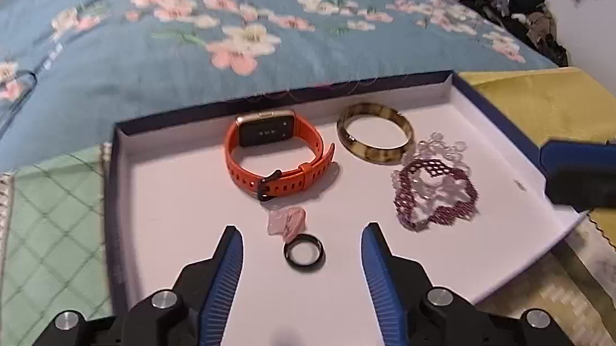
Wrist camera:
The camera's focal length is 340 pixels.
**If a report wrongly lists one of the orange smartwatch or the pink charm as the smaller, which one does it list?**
The orange smartwatch.

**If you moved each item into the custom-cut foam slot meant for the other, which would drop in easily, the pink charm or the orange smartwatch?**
The pink charm.

